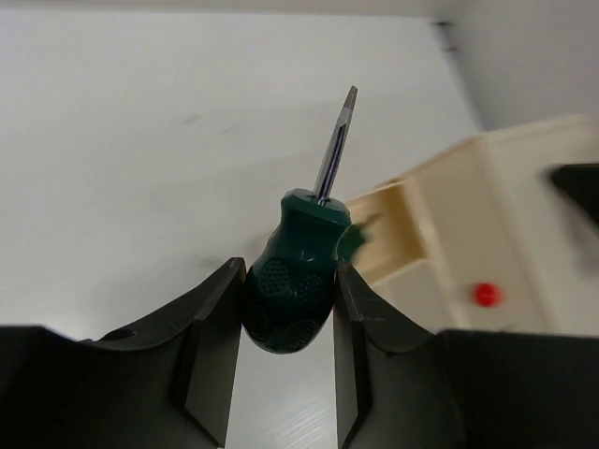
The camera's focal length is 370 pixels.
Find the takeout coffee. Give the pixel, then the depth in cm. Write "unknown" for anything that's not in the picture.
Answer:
unknown
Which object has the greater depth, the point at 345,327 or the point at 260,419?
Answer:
the point at 260,419
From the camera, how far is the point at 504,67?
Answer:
69.2 cm
